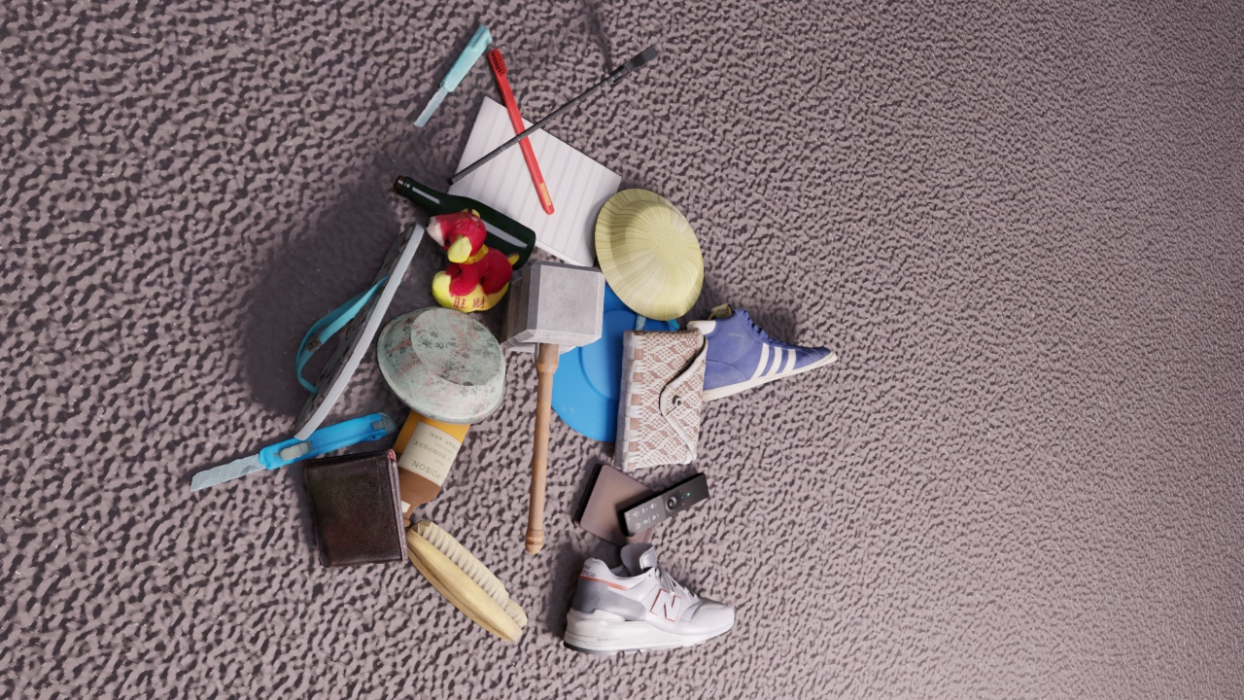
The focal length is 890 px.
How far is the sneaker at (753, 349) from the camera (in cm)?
125.4
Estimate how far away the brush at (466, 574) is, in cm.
101.8
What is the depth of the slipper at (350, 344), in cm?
94.9
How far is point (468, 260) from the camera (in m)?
0.99
